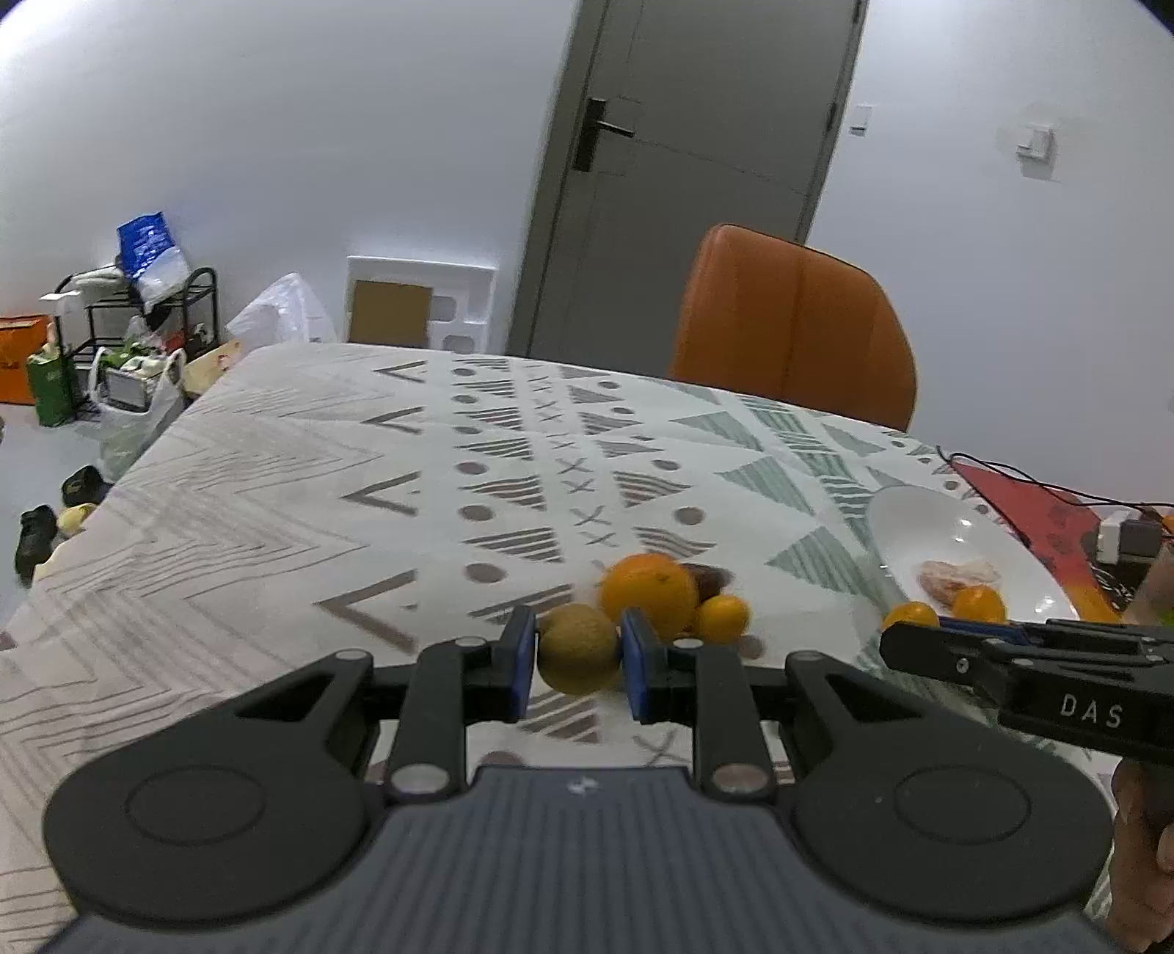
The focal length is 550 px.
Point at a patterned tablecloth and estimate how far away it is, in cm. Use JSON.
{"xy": [294, 514], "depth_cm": 25.6}
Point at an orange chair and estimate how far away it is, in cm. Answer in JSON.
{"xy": [797, 323], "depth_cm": 79.1}
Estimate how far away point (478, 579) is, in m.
0.24
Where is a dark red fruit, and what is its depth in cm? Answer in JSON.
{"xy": [710, 580], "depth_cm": 26.1}
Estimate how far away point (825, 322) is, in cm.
79.3
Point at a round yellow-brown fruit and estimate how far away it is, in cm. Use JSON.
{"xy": [578, 648], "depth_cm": 13.0}
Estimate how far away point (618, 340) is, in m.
1.74
